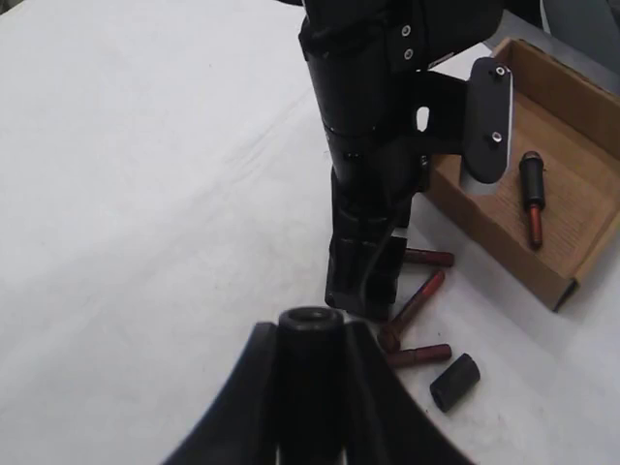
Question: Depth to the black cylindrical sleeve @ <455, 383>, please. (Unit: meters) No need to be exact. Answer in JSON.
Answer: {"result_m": 0.29}

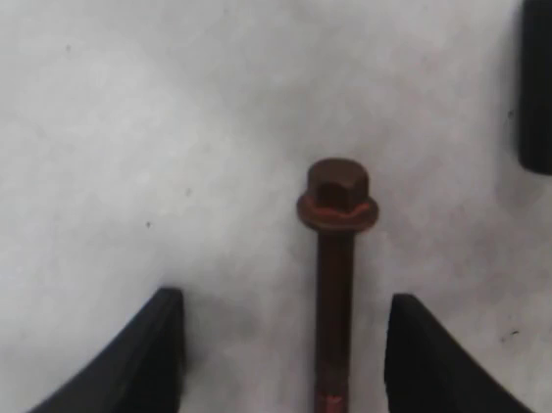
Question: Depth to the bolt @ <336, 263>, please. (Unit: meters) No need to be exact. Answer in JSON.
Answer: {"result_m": 0.11}

